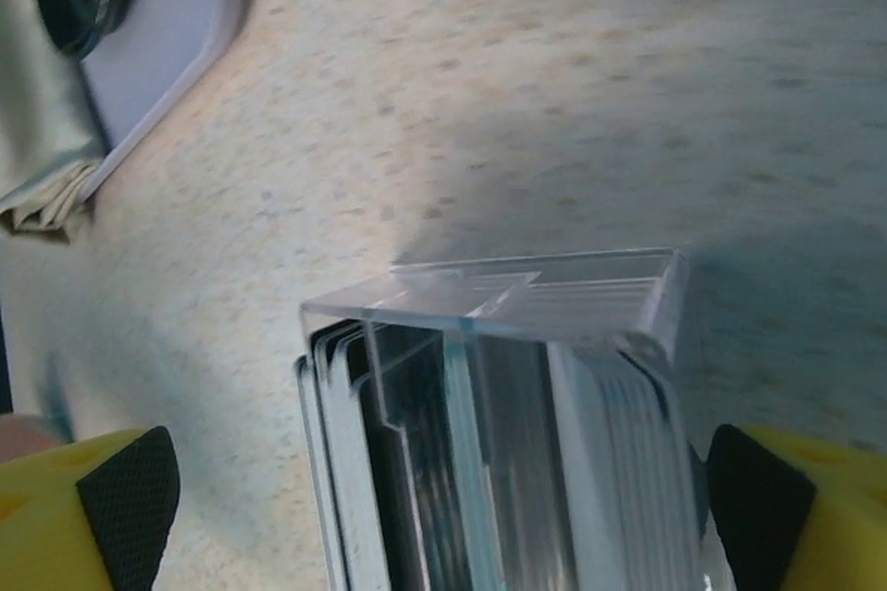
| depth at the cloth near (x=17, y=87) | 0.372 meters. |
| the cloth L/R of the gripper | Left. |
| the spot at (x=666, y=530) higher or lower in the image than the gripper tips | Lower. |
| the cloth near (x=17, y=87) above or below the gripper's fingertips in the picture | Above. |
